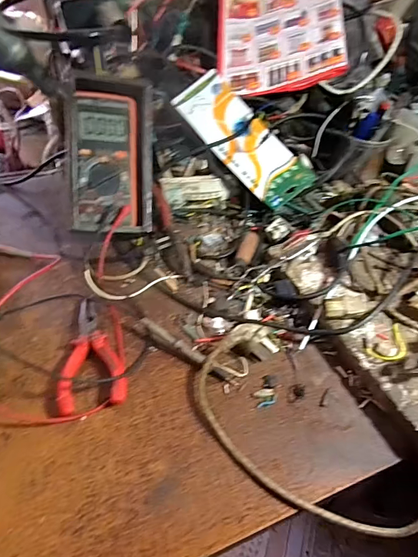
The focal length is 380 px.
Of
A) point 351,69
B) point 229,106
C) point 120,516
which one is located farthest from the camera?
point 351,69

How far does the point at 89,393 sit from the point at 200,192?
35.2 cm

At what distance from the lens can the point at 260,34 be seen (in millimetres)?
679

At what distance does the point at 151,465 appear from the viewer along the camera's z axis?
340 mm

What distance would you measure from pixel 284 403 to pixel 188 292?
183 mm

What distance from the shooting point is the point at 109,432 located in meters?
0.360

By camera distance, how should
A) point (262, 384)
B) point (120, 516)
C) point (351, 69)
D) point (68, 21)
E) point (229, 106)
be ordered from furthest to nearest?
point (351, 69) > point (229, 106) > point (68, 21) > point (262, 384) > point (120, 516)

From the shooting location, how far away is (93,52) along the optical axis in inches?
21.71

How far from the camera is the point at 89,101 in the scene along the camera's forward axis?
19.94 inches

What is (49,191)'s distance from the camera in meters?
0.632

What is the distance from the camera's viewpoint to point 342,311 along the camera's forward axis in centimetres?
41.9

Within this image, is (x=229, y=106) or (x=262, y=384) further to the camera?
(x=229, y=106)

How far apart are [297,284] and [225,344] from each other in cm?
13.2

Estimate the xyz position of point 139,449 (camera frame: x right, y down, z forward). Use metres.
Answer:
(-0.065, 0.160, 0.351)

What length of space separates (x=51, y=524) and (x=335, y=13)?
803 millimetres

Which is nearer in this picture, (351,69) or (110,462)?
(110,462)

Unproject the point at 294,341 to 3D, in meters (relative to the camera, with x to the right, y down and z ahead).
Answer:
(0.101, 0.075, 0.441)

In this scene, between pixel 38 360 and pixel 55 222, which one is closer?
pixel 38 360

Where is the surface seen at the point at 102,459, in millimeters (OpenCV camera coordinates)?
(-97, 165, 342)

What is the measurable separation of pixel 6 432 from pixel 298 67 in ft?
2.155

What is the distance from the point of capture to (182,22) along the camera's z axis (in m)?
0.686

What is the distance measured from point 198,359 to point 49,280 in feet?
0.761

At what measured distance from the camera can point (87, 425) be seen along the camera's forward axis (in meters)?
0.363
